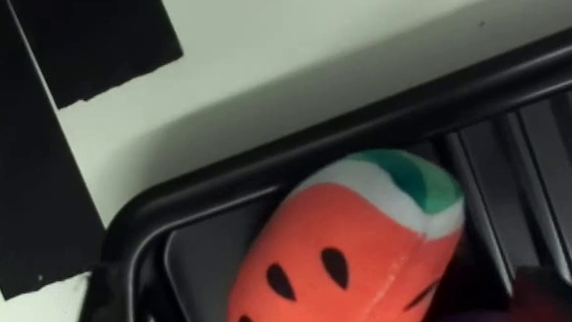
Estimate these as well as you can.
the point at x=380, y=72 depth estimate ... 238 millimeters
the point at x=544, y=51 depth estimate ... 208 millimeters
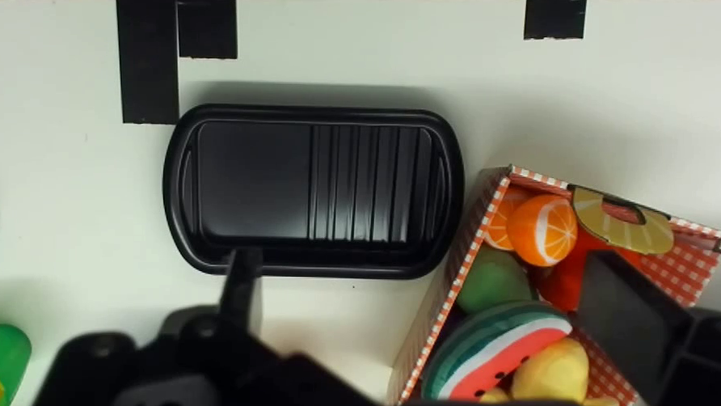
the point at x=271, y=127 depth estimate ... 518 millimeters
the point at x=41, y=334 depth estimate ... 562 millimeters
